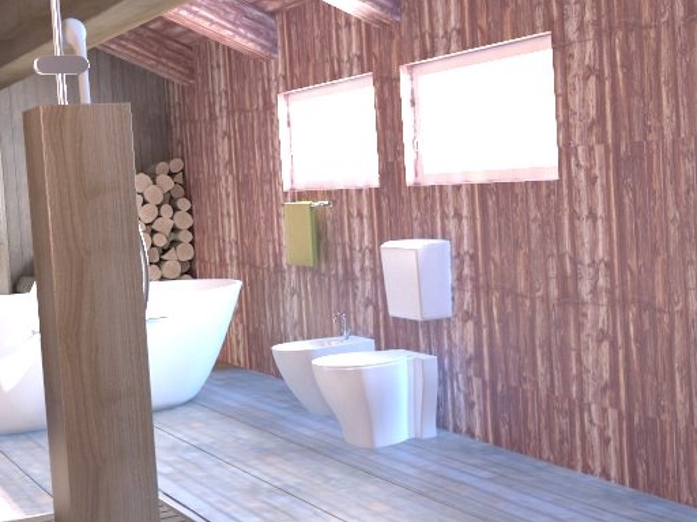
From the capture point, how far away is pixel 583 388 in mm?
4705

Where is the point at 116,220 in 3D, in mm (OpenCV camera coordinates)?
(-667, -116, 3492)

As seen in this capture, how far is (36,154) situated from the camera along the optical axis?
11.4 feet

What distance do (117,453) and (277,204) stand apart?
396 centimetres

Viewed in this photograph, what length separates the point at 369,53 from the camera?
6089 mm

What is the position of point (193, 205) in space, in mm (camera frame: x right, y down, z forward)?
(-1119, -401, 8787)

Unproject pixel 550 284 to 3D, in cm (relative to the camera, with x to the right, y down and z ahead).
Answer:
(81, 10, 484)

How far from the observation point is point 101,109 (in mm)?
3462

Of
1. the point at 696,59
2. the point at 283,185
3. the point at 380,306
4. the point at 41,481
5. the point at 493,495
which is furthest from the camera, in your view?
the point at 283,185

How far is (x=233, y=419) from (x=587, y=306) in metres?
2.37

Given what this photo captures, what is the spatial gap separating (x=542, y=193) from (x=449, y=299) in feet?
2.97

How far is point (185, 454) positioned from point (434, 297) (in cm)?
135

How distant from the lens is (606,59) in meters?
4.40

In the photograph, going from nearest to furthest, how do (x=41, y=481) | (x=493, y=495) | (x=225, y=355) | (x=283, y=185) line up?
(x=493, y=495) → (x=41, y=481) → (x=283, y=185) → (x=225, y=355)

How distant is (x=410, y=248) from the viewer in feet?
18.1

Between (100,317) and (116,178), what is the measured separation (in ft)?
1.32

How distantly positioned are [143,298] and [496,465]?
202cm

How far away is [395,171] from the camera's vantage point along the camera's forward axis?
19.5ft

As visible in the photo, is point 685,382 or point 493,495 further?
point 493,495

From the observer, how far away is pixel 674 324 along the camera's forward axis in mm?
4194

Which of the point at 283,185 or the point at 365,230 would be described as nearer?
the point at 365,230

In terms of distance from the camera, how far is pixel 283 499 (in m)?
4.67

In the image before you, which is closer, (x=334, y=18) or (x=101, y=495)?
(x=101, y=495)
